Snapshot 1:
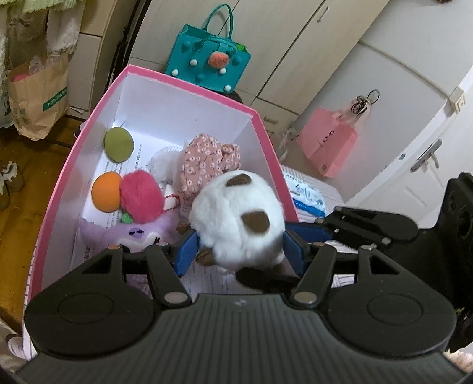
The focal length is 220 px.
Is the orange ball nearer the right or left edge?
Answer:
Left
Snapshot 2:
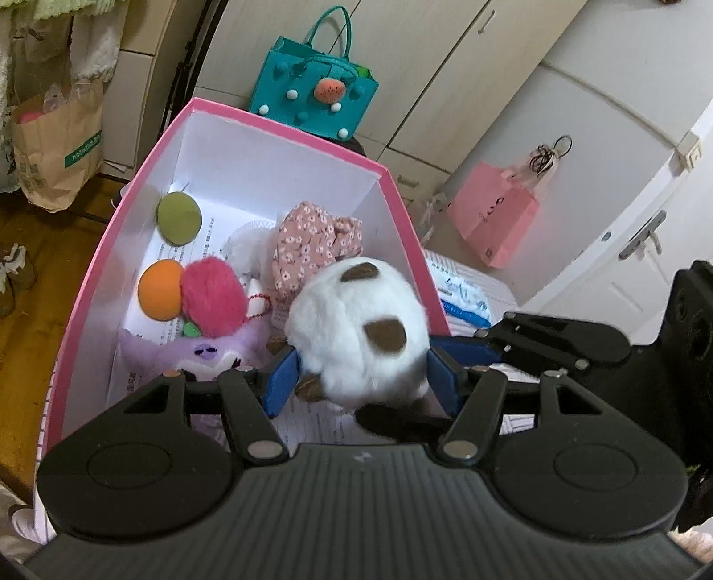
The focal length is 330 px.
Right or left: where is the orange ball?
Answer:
Left
